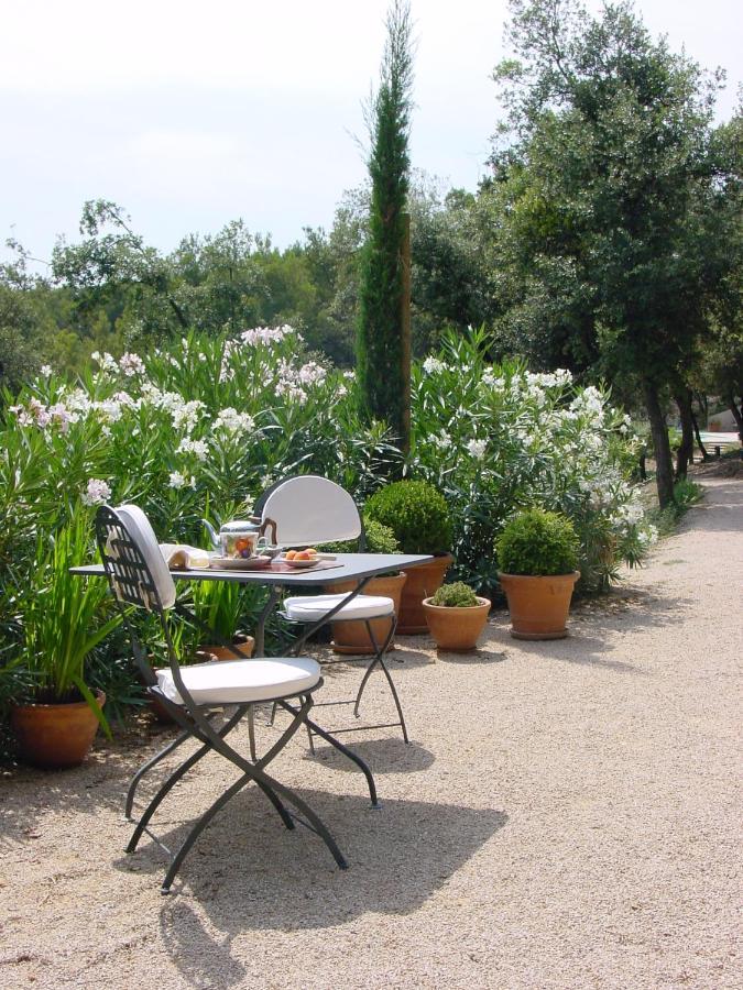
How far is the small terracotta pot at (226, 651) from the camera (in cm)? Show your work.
Edges: (201, 651), (254, 645)
Real size ≈ 26.2 cm
Size in pixels = sqrt((254 - 201)^2 + (651 - 645)^2) = 53 px
Focal length ≈ 990 px
Depth = focal length * real size / size in pixels = 990 * 26.2 / 53 = 489.4 cm
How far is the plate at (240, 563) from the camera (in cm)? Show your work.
Edges: (209, 563), (271, 563)
Real size ≈ 21.3 cm
Size in pixels = 271 - 209 = 62 px
Depth = focal length * real size / size in pixels = 990 * 21.3 / 62 = 340.1 cm
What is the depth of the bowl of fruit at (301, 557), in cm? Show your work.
Edges: (281, 560), (319, 557)
Real size ≈ 13.4 cm
Size in pixels = sqrt((319 - 281)^2 + (560 - 557)^2) = 38 px
Depth = focal length * real size / size in pixels = 990 * 13.4 / 38 = 349.1 cm
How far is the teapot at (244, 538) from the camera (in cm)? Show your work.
Edges: (204, 527), (277, 526)
Real size ≈ 26.3 cm
Size in pixels = sqrt((277 - 204)^2 + (527 - 526)^2) = 73 px
Depth = focal length * real size / size in pixels = 990 * 26.3 / 73 = 356.7 cm
